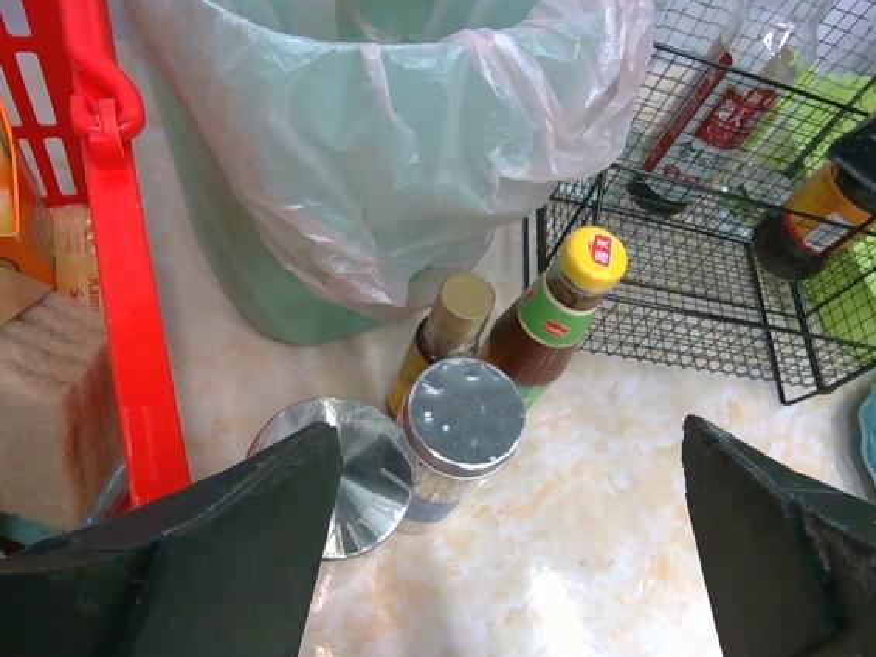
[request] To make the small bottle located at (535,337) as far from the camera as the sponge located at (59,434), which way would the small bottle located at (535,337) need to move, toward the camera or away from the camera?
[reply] Toward the camera.
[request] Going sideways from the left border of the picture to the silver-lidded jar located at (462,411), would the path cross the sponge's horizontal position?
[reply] Yes.
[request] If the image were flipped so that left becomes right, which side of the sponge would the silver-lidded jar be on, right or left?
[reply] Left.
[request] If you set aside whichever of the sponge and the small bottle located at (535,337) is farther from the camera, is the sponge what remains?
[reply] Yes.
